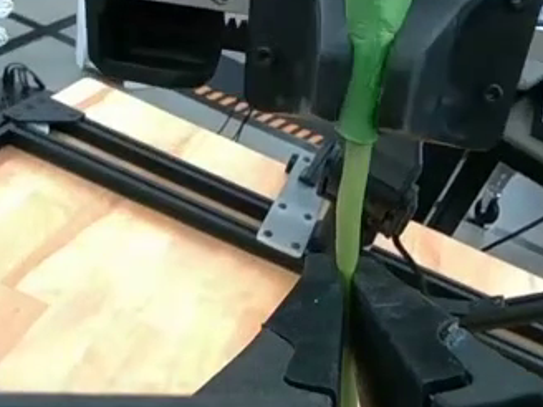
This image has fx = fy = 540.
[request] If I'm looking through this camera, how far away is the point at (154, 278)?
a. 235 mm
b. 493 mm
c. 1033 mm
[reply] b. 493 mm
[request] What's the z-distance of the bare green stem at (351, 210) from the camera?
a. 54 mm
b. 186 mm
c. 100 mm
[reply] c. 100 mm
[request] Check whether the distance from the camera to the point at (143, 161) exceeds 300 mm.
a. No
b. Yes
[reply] b. Yes
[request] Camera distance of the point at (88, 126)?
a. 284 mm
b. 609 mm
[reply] b. 609 mm
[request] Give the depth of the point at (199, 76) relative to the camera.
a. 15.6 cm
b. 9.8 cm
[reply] a. 15.6 cm
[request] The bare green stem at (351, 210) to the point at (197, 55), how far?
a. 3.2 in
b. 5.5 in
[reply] a. 3.2 in
